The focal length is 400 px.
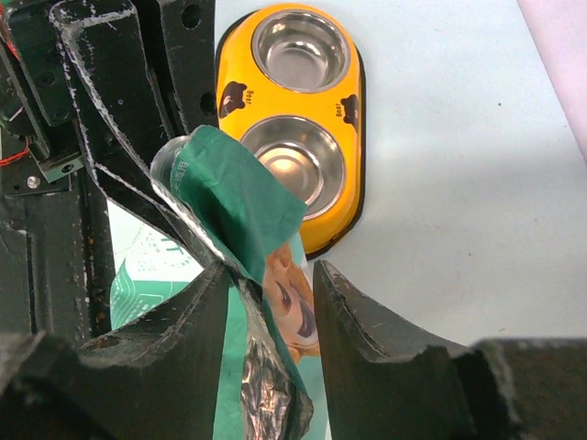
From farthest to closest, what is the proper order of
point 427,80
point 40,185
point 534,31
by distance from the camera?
point 534,31, point 427,80, point 40,185

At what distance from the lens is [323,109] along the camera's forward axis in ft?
1.674

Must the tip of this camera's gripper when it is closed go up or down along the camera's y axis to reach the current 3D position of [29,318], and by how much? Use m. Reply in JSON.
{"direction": "down", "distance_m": 0.090}

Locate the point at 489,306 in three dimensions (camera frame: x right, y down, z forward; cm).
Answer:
(26.0, 11.5, 53.7)

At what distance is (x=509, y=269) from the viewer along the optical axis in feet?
1.829

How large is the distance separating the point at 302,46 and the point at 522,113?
364 millimetres

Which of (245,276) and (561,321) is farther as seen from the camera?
(561,321)

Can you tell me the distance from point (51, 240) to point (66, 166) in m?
0.320

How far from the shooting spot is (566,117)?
65.3 cm

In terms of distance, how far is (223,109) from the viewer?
49.8 cm

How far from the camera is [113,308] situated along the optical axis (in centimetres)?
24.5

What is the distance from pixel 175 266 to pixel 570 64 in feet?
2.313

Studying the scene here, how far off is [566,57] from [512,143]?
176mm

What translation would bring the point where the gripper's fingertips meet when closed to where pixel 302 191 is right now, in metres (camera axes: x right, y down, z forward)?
(0.019, -0.054, 0.354)

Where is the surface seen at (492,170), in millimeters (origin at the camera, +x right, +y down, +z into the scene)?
(292, -73, 596)

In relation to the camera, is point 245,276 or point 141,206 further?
point 141,206

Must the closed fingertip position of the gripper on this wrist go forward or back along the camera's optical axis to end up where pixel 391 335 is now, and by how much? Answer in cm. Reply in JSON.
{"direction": "back", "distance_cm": 7.1}

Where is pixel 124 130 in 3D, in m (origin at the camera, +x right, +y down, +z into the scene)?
(-0.058, -0.031, 0.131)

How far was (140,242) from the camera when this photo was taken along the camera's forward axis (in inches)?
9.38

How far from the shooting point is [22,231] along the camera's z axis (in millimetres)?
434

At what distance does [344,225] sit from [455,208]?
6.77 inches

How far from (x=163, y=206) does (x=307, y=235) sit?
1.051ft

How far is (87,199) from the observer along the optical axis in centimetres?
46.8

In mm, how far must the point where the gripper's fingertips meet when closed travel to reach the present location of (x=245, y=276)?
11

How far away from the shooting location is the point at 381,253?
0.525 m

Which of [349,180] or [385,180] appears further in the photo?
[385,180]

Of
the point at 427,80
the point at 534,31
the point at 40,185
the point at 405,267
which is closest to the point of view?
the point at 40,185
